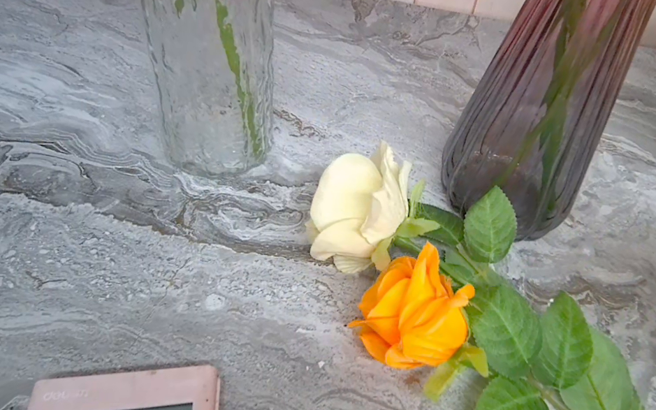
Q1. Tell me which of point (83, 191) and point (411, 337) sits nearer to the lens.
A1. Point (411, 337)

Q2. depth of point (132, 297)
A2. About 28.3 centimetres

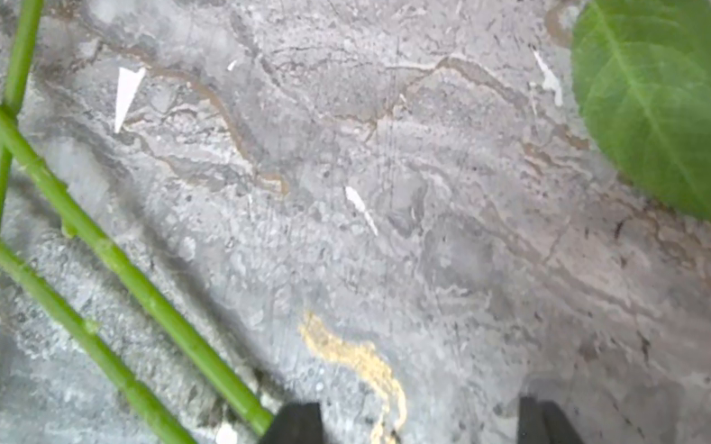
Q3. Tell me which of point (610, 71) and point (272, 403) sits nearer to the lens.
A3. Point (610, 71)

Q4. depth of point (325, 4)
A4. About 16.0 centimetres

